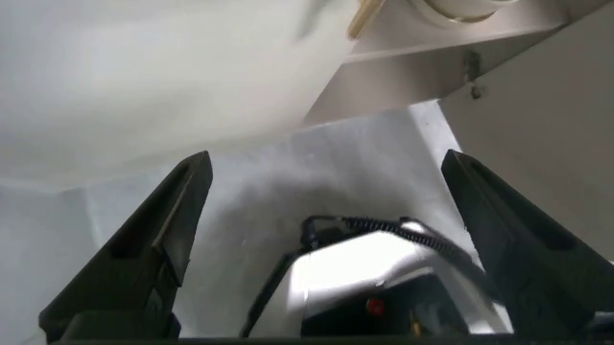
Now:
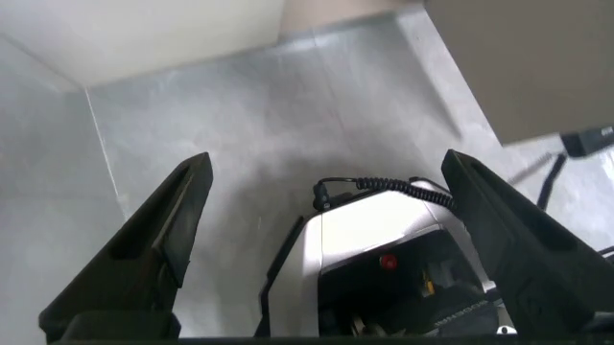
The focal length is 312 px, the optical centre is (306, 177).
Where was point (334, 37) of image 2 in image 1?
[344, 122]
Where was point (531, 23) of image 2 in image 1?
[551, 149]
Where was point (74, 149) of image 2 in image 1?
[65, 262]
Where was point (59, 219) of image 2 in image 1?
out of view
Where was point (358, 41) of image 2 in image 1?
[368, 126]
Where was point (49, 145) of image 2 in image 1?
[37, 273]
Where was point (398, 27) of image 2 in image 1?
[409, 112]
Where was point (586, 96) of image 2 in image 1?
[606, 230]
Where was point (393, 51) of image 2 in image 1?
[403, 137]
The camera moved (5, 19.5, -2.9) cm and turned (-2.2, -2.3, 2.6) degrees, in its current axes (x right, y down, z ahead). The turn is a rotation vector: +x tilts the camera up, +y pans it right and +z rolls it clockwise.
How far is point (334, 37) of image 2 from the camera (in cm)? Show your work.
Same point in image 1: (344, 122)
Lens distortion: small
Without the rotation = (344, 122) rotated by (2.2, 2.3, -2.6) degrees = (354, 107)
Shift in y = 107 − 37 = 70 px
Pixels from centre = 107 − 177 = -70 px
Depth = (focal length × move down − pixels from centre × move ahead) ÷ shift = (312 × 19.5 − (-70) × (-2.9)) ÷ 70 = (6084 − 203) ÷ 70 = 5881 ÷ 70 = 84.0 cm
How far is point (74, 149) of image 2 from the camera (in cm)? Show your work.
Same point in image 1: (65, 262)
Lens distortion: small
Without the rotation = (65, 262) rotated by (2.2, 2.3, -2.6) degrees = (90, 257)
Shift in y = 257 − 149 = 108 px
Pixels from centre = 257 − 177 = 80 px
Depth = (focal length × move down − pixels from centre × move ahead) ÷ shift = (312 × 19.5 − 80 × (-2.9)) ÷ 108 = (6084 − (-232)) ÷ 108 = 6316 ÷ 108 = 58.5 cm
